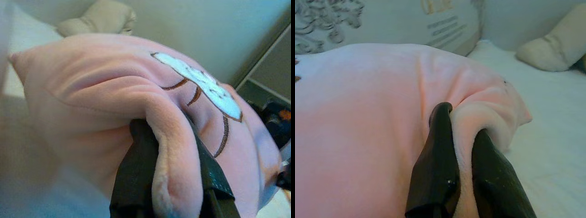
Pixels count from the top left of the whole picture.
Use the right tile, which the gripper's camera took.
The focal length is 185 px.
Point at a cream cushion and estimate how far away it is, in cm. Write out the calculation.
Pixel: (553, 42)
Edge pixels: (551, 30), (574, 62)
Size in the image = √((574 - 551)² + (62 - 30)²) = 39 px
Real size ≈ 17.6 cm
Distance = focal length · real size / size in the image = 185 · 17.6 / 39 = 83.5 cm
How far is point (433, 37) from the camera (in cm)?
54.6
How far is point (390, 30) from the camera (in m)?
0.39
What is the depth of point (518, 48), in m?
0.88
